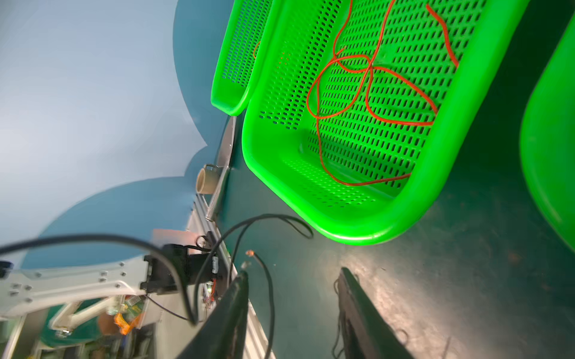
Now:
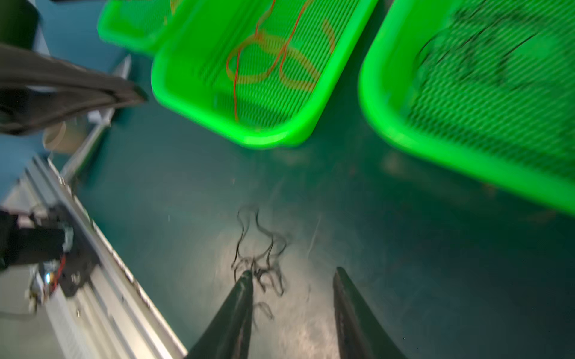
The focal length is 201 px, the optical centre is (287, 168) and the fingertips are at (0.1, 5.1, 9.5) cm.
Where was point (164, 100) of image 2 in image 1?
[252, 170]
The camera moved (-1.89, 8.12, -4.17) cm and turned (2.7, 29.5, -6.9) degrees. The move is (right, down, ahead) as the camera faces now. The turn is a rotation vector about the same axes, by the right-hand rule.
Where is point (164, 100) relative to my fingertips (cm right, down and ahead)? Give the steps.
Same point in image 1: (252, 170)
Lens distortion: small, but non-square pixels can throw off triangulation
Depth by eye ≈ 25.4 cm
Right of the camera ≈ -15.6 cm
Down from the camera ≈ -8.0 cm
Offset = (right, down, depth) - fingertips = (-15.6, -8.0, 25.4) - (0.1, 5.1, 9.5) = (-15.7, -13.1, 15.9) cm
Between the fingers? no
